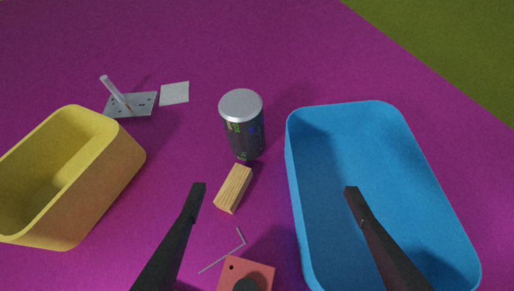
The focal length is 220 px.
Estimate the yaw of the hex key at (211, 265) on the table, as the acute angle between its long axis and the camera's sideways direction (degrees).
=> about 31 degrees
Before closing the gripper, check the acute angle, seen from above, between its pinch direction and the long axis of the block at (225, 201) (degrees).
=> about 66 degrees
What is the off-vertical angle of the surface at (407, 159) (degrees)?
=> about 0 degrees
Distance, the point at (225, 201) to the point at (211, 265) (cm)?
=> about 9.1 centimetres
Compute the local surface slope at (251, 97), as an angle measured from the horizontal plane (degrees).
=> about 0 degrees
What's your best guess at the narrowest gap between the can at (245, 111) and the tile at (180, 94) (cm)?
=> about 15.4 centimetres
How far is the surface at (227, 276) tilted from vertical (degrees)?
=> about 90 degrees
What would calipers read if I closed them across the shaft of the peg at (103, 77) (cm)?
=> about 1.5 centimetres
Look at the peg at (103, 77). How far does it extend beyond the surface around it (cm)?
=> about 6.4 centimetres
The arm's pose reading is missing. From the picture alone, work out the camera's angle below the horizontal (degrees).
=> about 58 degrees
